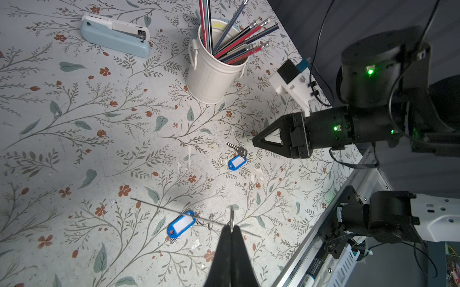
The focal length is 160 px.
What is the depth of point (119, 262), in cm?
22.1
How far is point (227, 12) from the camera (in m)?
0.488
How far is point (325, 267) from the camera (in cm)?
35.4
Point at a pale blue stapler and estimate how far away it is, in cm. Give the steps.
Location: (125, 37)
Edge pixels: (112, 48), (119, 20)
Size in pixels = √((119 − 112)² + (48 − 20)²) = 29 px
True size ≈ 5.1 cm
Distance from the camera = focal length × true size / size in pixels = 160 × 5.1 / 29 = 28.1 cm
